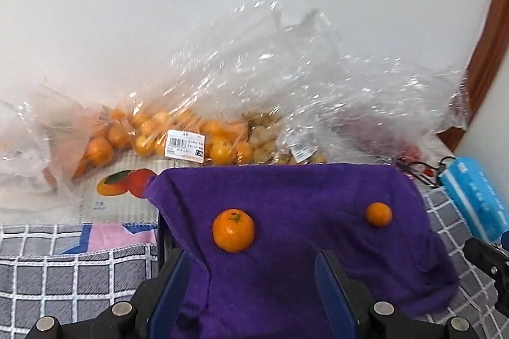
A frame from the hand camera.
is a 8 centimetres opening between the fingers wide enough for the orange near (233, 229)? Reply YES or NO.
YES
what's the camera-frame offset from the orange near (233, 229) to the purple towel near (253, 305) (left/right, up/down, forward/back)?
1.9 centimetres right, 7.2 centimetres down, 1.8 centimetres back
